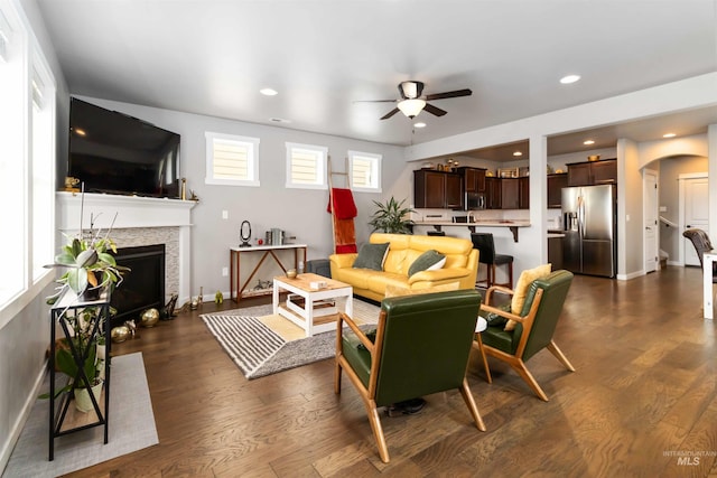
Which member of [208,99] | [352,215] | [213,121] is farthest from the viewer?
[352,215]

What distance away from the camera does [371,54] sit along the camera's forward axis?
324 cm

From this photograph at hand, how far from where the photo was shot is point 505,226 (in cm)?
552

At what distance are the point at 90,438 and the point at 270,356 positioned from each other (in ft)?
4.27

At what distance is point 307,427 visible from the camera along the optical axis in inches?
81.7

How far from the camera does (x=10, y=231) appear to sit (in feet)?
6.94

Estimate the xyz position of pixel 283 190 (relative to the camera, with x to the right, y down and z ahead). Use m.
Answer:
(-1.20, -0.78, 5.84)

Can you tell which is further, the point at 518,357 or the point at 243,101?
the point at 243,101

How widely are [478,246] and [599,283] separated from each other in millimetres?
2721

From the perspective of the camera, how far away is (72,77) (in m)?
3.74

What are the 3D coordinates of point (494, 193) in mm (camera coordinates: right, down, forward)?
(3310, -1117, 8805)

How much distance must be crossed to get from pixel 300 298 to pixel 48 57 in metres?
3.14

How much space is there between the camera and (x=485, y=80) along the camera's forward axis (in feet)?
12.7

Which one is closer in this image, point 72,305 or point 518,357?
point 72,305

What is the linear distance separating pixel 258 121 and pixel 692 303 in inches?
253

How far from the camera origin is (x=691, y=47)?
10.3ft

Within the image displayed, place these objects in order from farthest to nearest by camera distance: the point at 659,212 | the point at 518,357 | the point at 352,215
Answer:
the point at 659,212 → the point at 352,215 → the point at 518,357

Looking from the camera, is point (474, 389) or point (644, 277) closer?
point (474, 389)

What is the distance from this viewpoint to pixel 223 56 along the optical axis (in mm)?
3271

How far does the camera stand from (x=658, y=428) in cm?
202

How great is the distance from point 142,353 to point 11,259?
140cm

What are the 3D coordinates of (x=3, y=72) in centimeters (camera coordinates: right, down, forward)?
(-201, -95, 206)

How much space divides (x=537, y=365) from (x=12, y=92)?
3.97m
